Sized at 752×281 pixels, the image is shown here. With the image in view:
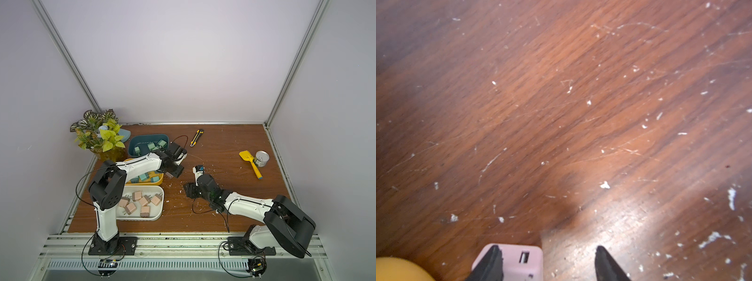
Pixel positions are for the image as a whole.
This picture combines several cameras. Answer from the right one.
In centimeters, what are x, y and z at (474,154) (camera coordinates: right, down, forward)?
(-5.9, 0.9, 10.7)

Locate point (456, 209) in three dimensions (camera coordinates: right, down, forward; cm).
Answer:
(-7.2, 4.3, 10.6)

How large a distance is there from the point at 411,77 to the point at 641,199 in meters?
0.165

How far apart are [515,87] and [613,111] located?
6.3cm

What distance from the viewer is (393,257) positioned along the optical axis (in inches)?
4.05

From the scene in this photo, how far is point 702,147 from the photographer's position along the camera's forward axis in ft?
0.391

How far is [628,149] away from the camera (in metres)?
0.115

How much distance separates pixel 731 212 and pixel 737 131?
0.161ft

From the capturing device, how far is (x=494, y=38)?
0.107 meters

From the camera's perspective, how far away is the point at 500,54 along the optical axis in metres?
0.107

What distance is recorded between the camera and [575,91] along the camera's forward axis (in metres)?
0.112

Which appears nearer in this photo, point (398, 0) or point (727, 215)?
point (398, 0)

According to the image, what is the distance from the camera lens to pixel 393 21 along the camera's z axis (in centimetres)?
10.1

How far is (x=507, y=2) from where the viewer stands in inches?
4.21

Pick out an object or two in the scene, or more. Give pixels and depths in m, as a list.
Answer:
- yellow tray (378,274): 0.079 m

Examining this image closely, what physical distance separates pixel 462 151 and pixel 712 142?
0.520 feet
